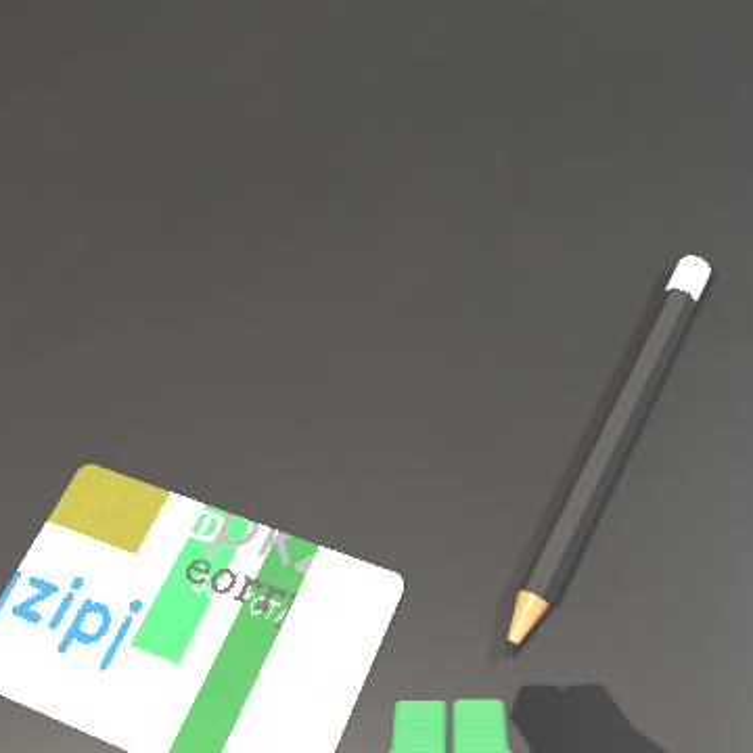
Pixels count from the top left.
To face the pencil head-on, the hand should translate 3 centimetres right and 2 centimetres up.
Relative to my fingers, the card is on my left.
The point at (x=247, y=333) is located 13 centimetres from the end effector's fingertips.
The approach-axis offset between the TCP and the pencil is 7 centimetres.
